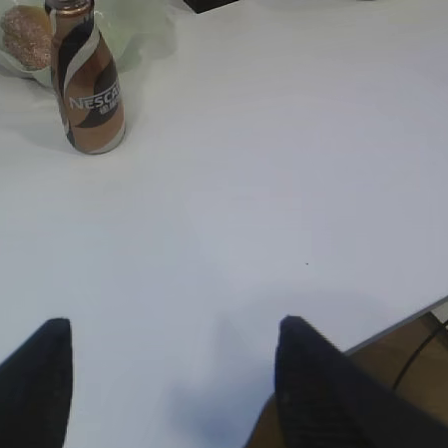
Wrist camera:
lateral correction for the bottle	Left.
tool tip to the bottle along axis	313 mm.
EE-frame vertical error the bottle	Up: 34 mm.
